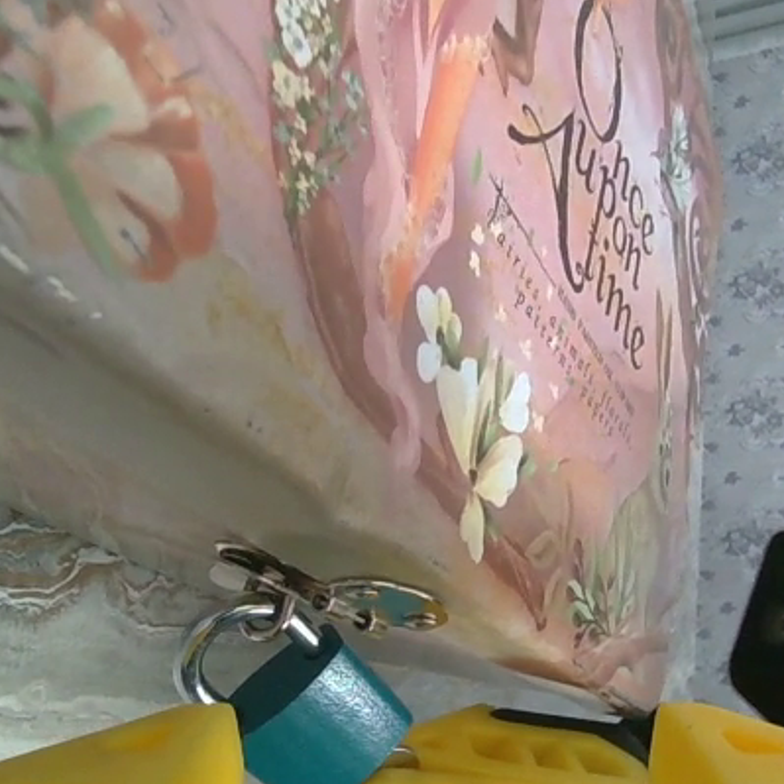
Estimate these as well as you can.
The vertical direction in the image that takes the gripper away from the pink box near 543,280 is down.
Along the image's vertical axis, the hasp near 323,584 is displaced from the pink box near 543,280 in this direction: down.
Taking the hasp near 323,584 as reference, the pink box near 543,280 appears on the right side in the photo.
